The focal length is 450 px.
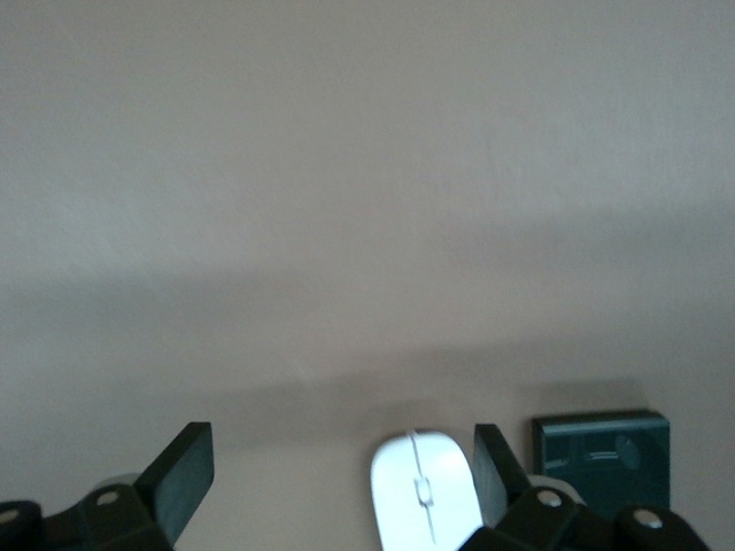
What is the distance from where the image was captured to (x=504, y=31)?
0.234 m

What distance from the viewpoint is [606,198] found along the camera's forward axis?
243 millimetres

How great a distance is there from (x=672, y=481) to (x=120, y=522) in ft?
0.962

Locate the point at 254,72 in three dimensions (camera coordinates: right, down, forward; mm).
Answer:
(-63, -112, 238)

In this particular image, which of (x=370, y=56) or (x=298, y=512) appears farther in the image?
(x=298, y=512)

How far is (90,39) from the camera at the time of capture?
23.7cm

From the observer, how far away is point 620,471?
0.804 feet

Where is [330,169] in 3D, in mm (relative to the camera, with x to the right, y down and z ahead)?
(-22, -61, 243)

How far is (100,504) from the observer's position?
4.00 inches

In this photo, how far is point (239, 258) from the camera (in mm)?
249

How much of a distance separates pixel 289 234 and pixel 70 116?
0.447 ft

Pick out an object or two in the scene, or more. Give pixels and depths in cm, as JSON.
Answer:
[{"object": "small glossy white oval mouse", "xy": [423, 488], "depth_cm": 24.0}]

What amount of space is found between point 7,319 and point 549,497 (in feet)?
0.969

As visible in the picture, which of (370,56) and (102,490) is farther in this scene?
(370,56)

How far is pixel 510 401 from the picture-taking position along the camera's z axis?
0.257 metres

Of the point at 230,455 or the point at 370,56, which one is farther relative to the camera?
the point at 230,455

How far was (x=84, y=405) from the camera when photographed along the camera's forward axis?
0.854ft

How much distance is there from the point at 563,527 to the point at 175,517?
0.327 ft
